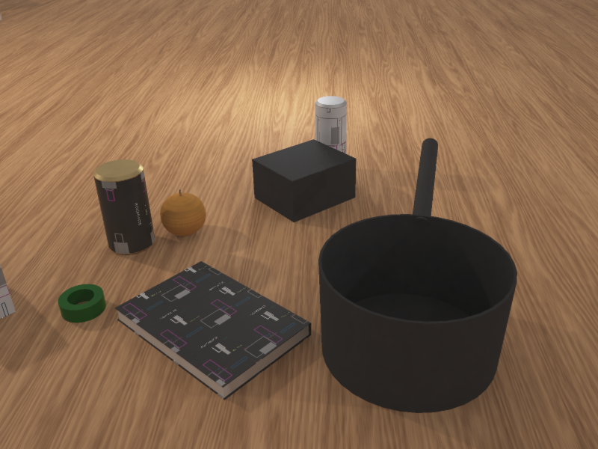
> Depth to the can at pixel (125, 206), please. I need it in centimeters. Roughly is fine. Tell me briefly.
82 centimeters or so.
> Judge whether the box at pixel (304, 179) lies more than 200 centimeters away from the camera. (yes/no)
No
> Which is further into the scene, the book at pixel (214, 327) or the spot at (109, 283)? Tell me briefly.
The spot at (109, 283), I'd say.
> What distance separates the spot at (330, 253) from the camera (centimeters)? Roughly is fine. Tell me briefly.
Looks like 67 centimeters.
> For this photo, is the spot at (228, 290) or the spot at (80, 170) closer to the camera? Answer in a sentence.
The spot at (228, 290) is closer to the camera.
